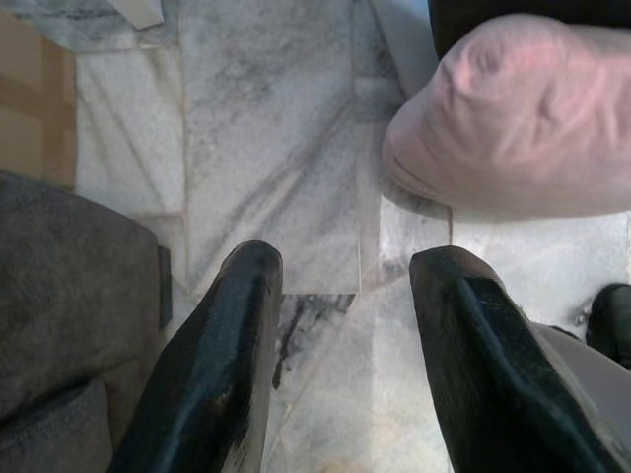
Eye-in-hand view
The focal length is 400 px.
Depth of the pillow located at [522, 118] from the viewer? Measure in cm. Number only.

29.9

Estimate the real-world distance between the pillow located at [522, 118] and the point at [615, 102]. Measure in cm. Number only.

7.6

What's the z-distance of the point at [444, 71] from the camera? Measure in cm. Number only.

31.8

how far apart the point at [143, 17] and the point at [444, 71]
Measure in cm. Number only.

55.2

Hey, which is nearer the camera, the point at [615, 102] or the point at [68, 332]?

point at [615, 102]

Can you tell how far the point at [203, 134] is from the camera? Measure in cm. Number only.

66.9

